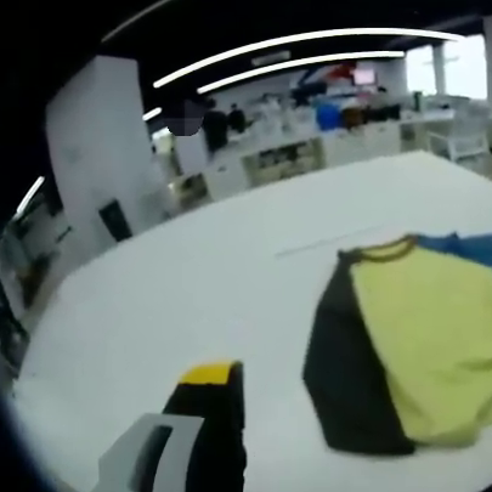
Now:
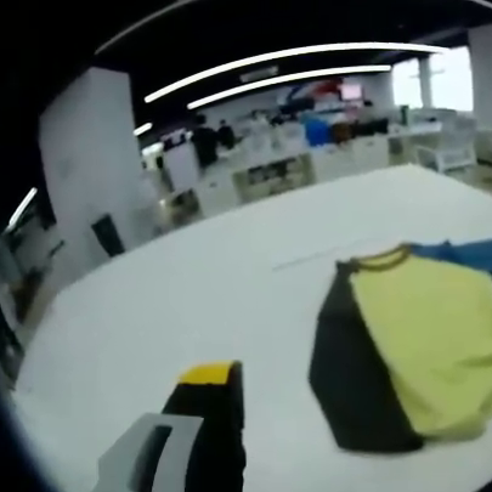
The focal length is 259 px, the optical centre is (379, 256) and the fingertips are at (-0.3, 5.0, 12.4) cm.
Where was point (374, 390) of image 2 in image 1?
[369, 390]
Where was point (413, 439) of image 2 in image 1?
[405, 443]
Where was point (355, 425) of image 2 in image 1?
[347, 426]
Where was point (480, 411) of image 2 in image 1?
[476, 419]
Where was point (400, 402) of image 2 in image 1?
[394, 406]
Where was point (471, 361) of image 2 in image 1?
[472, 363]
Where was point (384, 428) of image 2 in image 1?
[377, 430]
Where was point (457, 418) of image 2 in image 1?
[451, 426]
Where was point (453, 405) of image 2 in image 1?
[449, 411]
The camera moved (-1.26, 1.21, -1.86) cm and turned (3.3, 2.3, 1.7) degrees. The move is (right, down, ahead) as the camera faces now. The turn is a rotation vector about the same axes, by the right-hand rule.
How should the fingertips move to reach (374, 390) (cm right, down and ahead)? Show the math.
Match in image 1: (369, 390)
Lens distortion: large, but it mostly cancels out here
With the camera's turn undone = (369, 390) rotated by (-3.3, -2.3, -1.7) degrees = (362, 410)
Disparity in y = 410 - 390 = 20 px
Pixels from centre = 410 - 256 = 154 px
Depth = (focal length · move down - pixels from centre · move ahead) / disparity = (259 · 1.21 - 154 · (-1.86)) / 20 = (313.39 - (-286.44)) / 20 = 599.83 / 20 = 30.0 cm
Right of the camera ≈ -0.7 cm
Down from the camera ≈ 17.2 cm
From the fingertips = (right, down, depth) - fingertips = (-0.7, 17.2, 30.0) - (-0.3, 5.0, 12.4) = (-0.4, 12.2, 17.6) cm
Between the fingers? no
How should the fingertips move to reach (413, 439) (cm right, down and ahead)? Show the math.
Match in image 1: (405, 443)
Lens distortion: too large to triangulate
Estimated depth ≈ 23.6 cm
Right of the camera ≈ 3.7 cm
Down from the camera ≈ 20.6 cm
From the fingertips = (right, down, depth) - fingertips = (3.7, 20.6, 23.6) - (-0.3, 5.0, 12.4) = (4.0, 15.6, 11.2) cm
Between the fingers? no
